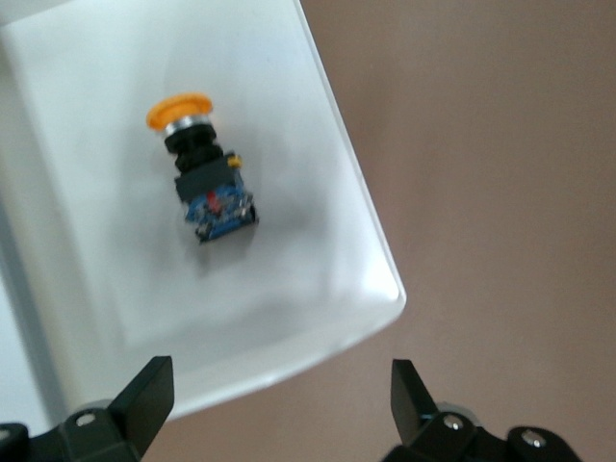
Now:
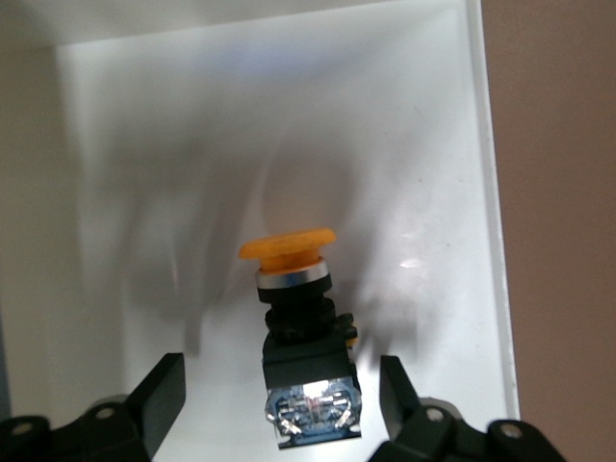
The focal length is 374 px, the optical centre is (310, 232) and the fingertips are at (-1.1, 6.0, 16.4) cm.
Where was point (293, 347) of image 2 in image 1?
[193, 170]
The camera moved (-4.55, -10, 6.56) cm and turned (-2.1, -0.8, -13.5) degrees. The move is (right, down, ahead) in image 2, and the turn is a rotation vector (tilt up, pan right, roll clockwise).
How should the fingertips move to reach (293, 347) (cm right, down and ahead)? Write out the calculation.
Match in image 1: (193, 170)
Lens distortion: small
Corrected for the turn = (193, 170) rotated by (2.1, 0.8, 13.5) degrees = (217, 131)
Disparity in y = 131 - 347 = -216 px
Pixels from centre = 131 - 232 = -101 px
Depth = (focal length * move down - pixels from centre * move ahead) / disparity = (374 * (-10) - (-101) * 6.56) / (-216) = (-3740 - (-662.56)) / (-216) = -3077.44 / (-216) = 14.2 cm
Right of the camera = (x - centre x) * depth / focal length = (293 - 310) * 14.2 / 374 = -0.6 cm
Down from the camera = (y - centre y) * depth / focal length = (347 - 232) * 14.2 / 374 = 4.4 cm
Offset = (right, down, depth) - fingertips = (-0.6, 4.4, 14.2) - (-1.1, 6.0, 16.4) = (0.5, -1.6, -2.2) cm
Is that point where the fingertips would close? maybe
